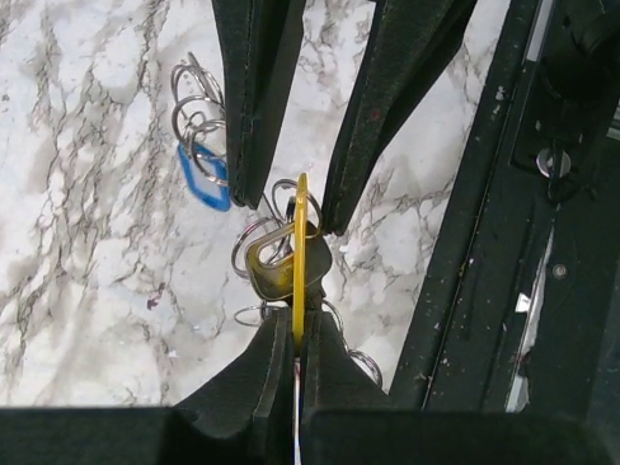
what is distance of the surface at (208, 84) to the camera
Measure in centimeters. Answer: 47.4 centimeters.
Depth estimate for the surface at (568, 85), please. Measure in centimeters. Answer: 43.1 centimeters.
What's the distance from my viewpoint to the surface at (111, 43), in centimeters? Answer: 48.9 centimeters.
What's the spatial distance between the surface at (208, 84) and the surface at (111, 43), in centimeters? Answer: 10.6 centimeters.
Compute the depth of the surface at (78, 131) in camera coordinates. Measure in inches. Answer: 18.3 inches.
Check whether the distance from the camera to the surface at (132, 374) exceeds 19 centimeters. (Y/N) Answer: Y.
